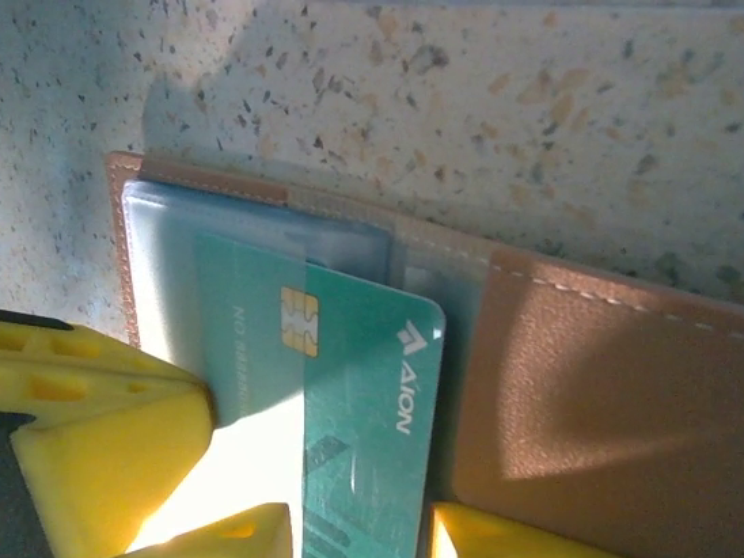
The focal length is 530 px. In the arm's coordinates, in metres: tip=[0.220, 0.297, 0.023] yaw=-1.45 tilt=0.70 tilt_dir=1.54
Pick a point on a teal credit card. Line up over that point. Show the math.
Teal credit card: pixel (296, 329)
Where the gripper would land: (365, 523)
Offset right in the picture ≈ -0.014 m
Offset up in the picture ≈ 0.034 m
Picture right, in the arm's axes = (cos(yaw), sin(yaw)) = (cos(-1.45), sin(-1.45)) = (0.121, -0.993)
Picture up, in the arm's axes = (-sin(yaw), cos(yaw)) = (0.993, 0.121)
Move = offset right × picture right + offset up × picture up = -0.014 × (0.121, -0.993) + 0.034 × (0.993, 0.121) = (0.032, 0.018) m
Target = tip + move = (0.220, 0.297) + (0.032, 0.018) = (0.252, 0.315) m
Length of the move = √(0.032² + 0.018²) = 0.037 m
Lined up to begin with (within 0.02 m)? 0.037 ≥ 0.02, so no
